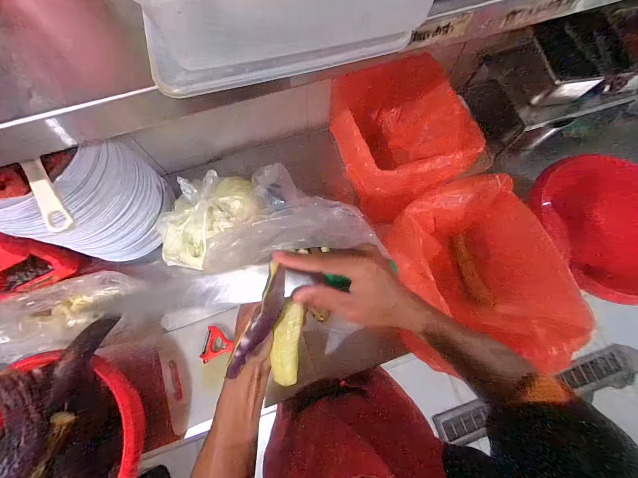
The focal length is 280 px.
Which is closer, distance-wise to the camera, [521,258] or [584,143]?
[521,258]

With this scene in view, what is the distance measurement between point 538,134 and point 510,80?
0.159 m

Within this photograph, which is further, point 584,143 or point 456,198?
point 584,143

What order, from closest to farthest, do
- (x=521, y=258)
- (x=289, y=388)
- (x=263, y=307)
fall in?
(x=263, y=307) → (x=521, y=258) → (x=289, y=388)

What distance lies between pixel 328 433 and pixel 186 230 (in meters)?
0.455

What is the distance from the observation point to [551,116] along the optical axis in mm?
660

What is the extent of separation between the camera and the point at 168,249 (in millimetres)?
587

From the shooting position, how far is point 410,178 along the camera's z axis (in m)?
0.525

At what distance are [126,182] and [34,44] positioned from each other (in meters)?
0.227

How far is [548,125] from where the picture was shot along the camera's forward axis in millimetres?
678

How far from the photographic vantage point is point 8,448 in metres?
0.374

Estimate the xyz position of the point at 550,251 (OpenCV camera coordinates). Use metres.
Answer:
(0.388, 0.021, 0.470)

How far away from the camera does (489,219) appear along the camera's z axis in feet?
1.817

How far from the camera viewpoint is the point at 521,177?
2.641 feet

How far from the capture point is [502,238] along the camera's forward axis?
0.547 metres

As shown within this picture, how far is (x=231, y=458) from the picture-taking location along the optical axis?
1.073 ft

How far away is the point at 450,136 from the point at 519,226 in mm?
219

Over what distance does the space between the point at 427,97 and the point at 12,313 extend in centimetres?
94.6

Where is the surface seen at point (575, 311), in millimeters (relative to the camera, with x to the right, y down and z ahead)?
(414, 118, 453)

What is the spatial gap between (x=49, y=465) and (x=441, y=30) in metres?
0.766

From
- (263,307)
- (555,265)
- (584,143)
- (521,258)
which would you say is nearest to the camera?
(263,307)

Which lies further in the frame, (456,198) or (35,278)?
(35,278)

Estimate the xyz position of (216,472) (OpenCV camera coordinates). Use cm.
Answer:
(-11.9, 27.1, 32.5)
